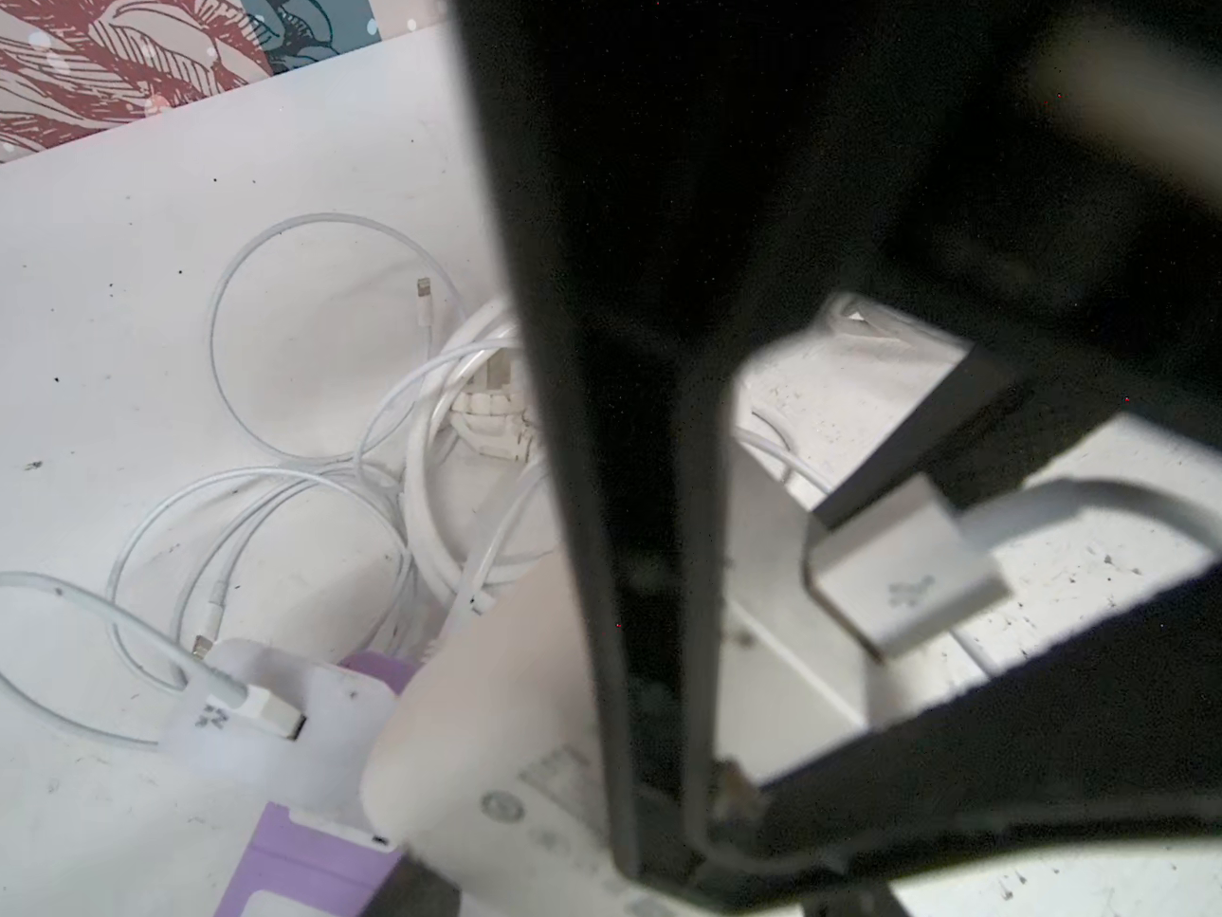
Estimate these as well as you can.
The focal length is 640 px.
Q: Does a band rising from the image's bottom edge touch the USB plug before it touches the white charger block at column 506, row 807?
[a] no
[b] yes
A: a
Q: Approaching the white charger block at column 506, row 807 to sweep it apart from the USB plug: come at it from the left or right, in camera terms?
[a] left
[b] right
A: b
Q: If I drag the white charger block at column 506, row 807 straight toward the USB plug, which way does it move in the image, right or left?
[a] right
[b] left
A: a
